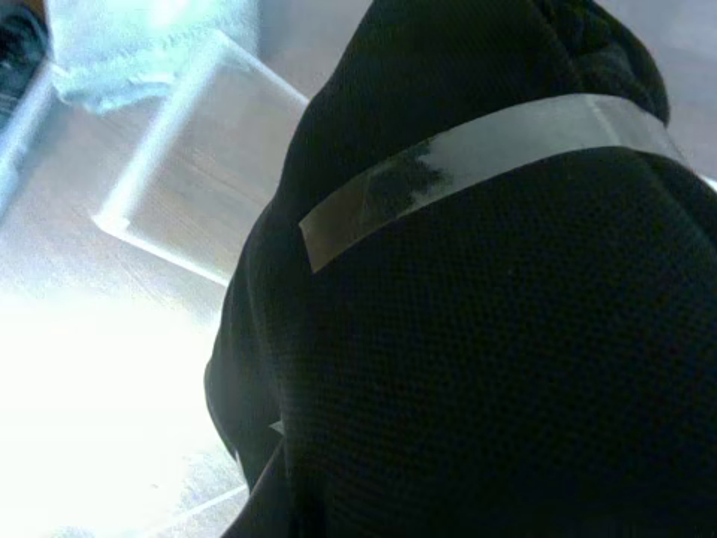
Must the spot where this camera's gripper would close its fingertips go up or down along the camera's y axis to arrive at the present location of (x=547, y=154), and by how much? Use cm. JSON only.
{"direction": "up", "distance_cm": 5.1}

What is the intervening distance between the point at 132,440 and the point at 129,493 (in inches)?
1.19

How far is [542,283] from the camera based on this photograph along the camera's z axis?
63 mm

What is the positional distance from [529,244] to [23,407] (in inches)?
15.27

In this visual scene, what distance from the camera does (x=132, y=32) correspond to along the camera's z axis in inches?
12.24

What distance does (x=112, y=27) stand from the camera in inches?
12.44

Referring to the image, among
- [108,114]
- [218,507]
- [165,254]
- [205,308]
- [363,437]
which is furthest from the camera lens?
[108,114]

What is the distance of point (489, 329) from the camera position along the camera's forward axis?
0.205ft

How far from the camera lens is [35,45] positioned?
38.0cm

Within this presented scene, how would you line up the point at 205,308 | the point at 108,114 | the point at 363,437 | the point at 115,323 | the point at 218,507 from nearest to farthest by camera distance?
the point at 363,437, the point at 218,507, the point at 205,308, the point at 115,323, the point at 108,114

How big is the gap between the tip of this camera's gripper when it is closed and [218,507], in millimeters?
193

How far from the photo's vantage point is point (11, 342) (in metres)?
0.353

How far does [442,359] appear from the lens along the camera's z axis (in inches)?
2.46

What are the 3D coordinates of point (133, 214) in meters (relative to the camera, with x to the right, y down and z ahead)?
(-0.093, -0.023, 0.195)

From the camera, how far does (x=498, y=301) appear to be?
63 millimetres

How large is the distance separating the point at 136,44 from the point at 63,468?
0.281 metres

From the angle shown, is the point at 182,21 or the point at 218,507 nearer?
the point at 218,507

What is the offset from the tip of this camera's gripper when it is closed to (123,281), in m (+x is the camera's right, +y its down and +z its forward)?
(-0.153, -0.026, 0.223)

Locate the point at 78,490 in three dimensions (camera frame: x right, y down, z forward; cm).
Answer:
(-17.6, 14.0, 29.3)

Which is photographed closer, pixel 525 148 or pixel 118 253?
pixel 525 148

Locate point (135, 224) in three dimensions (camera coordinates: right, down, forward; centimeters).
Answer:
(-9.4, -1.8, 19.8)

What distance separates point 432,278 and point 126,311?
0.294 m

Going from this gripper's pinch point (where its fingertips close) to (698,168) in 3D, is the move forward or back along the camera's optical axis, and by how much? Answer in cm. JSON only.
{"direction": "forward", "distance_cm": 9.8}

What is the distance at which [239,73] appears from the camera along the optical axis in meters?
0.198

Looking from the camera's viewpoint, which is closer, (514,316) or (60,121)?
(514,316)

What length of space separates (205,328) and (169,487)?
9.1 centimetres

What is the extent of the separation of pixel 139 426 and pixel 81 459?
0.054 meters
